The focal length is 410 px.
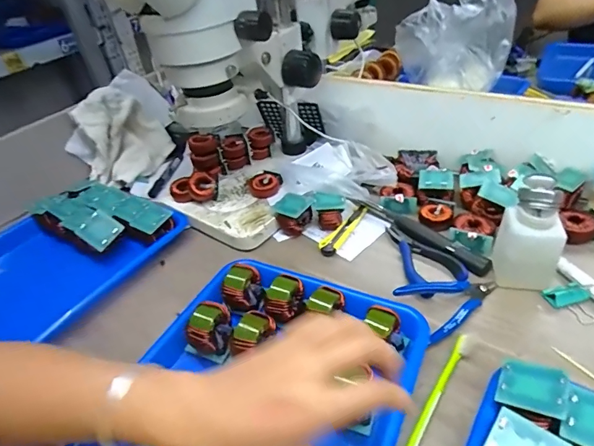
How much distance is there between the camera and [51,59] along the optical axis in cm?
123.2

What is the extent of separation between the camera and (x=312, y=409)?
0.231m

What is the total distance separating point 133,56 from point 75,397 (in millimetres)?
1382

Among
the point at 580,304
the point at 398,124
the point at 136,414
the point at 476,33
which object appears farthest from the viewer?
the point at 476,33

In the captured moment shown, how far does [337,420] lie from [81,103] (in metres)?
0.694

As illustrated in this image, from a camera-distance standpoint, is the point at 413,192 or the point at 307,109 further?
the point at 307,109

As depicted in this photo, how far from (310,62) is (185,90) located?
0.624ft

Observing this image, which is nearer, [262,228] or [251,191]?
[262,228]

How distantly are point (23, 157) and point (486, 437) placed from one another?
0.780 m

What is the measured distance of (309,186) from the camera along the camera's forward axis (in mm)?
606

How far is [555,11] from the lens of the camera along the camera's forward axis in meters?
1.064

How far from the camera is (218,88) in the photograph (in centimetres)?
49.9

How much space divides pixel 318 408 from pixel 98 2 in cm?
147.3

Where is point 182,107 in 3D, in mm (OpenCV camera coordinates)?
(-141, -143, 505)

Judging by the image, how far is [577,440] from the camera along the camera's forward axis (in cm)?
29.4

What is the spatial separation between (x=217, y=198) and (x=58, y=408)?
1.272 feet

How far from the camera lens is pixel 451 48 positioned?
2.493ft

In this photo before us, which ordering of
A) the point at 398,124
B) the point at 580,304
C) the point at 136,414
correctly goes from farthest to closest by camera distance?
the point at 398,124
the point at 580,304
the point at 136,414

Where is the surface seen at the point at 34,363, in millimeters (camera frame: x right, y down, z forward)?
(-187, 100, 289)

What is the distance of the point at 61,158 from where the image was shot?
73.0 centimetres

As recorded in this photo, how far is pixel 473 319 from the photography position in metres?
0.447

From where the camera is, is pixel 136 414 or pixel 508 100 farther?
pixel 508 100

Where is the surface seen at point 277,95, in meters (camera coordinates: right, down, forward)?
(-0.030, -0.195, 0.626)
